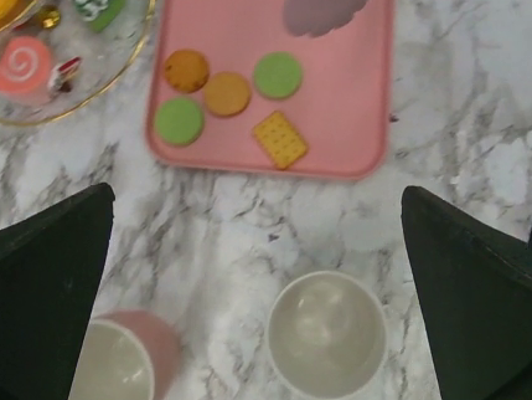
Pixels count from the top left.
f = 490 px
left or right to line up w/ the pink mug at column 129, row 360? Left.
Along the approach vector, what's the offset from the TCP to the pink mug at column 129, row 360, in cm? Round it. 4 centimetres.
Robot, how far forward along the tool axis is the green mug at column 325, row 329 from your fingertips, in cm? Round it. 6 centimetres.
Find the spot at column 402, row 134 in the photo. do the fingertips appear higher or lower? Lower.
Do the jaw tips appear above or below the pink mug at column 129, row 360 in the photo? Above.
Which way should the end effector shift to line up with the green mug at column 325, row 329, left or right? Right.
